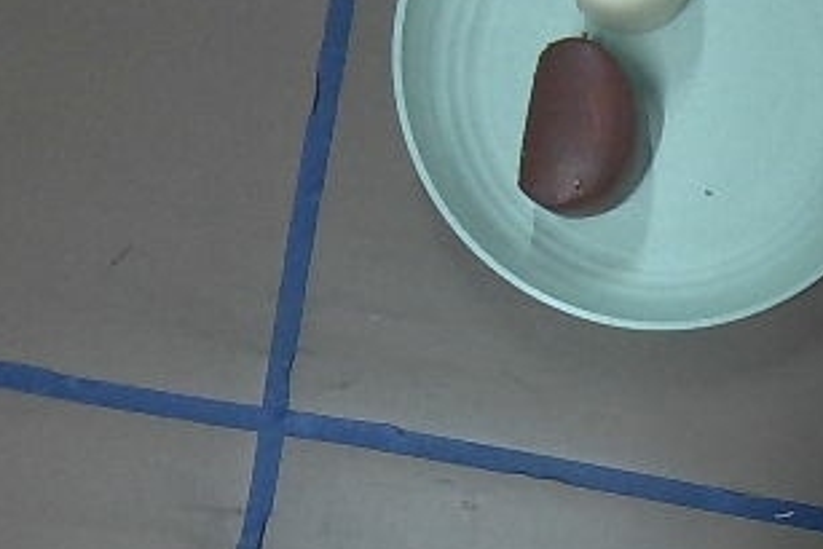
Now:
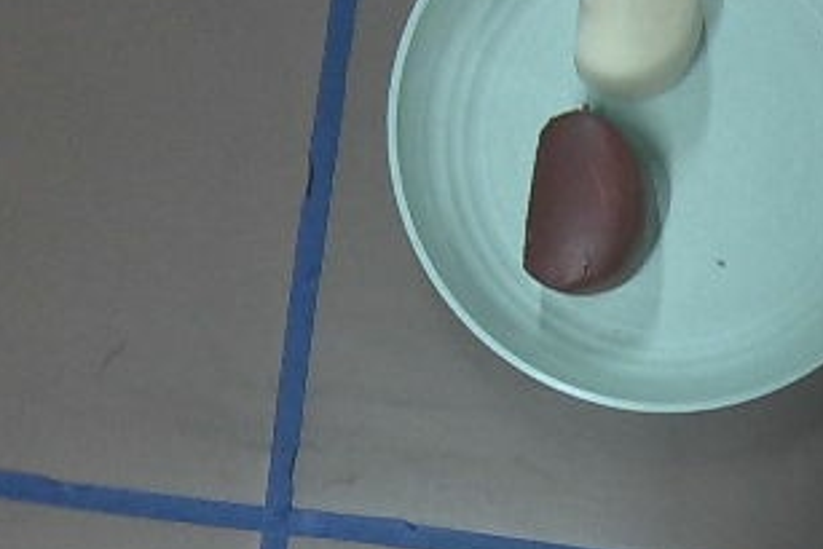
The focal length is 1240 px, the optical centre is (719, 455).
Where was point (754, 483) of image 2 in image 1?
[732, 405]
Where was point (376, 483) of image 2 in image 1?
[370, 390]
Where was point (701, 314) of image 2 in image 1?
[687, 240]
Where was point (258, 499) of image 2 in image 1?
[255, 400]
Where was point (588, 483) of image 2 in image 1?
[573, 398]
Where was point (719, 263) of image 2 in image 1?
[707, 192]
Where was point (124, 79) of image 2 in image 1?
out of view
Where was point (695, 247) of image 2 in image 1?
[684, 176]
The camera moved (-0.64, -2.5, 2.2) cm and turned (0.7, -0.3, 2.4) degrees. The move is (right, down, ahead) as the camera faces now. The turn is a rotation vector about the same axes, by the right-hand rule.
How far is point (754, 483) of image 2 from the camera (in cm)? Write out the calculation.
Same point in image 1: (732, 405)
Lens distortion: small
Corrected for the turn = (732, 405) rotated by (-0.7, 0.3, -2.4) degrees = (737, 420)
Parallax in y = 420 - 483 = -63 px
Pixels from centre = 420 - 455 = -35 px
Depth = (focal length × move down - pixels from centre × move ahead) / parallax = (1240 × (-2.5) - (-35) × 2.2) / (-63) = (-3100 - (-77)) / (-63) = -3023 / (-63) = 48.0 cm
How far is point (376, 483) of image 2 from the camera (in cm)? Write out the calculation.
Same point in image 1: (370, 390)
Lens distortion: small
Corrected for the turn = (370, 390) rotated by (-0.7, 0.3, -2.4) degrees = (375, 420)
Parallax in y = 420 - 483 = -63 px
Pixels from centre = 420 - 455 = -35 px
Depth = (focal length × move down - pixels from centre × move ahead) / parallax = (1240 × (-2.5) - (-35) × 2.2) / (-63) = (-3100 - (-77)) / (-63) = -3023 / (-63) = 48.0 cm
